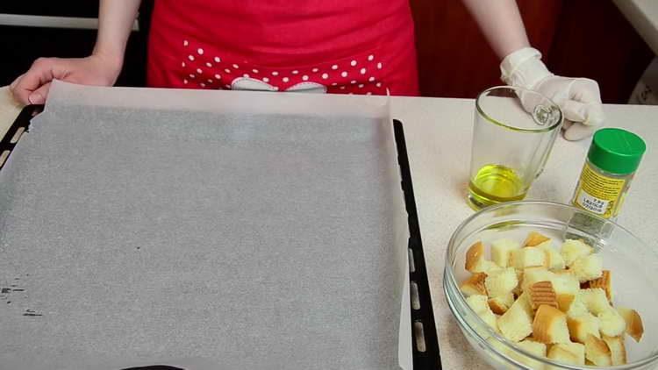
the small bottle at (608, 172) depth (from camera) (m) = 0.89
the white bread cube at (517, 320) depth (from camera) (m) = 0.81
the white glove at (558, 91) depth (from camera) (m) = 1.08
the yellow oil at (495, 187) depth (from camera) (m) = 0.99
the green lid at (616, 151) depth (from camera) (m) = 0.88
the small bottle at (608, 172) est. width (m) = 0.05
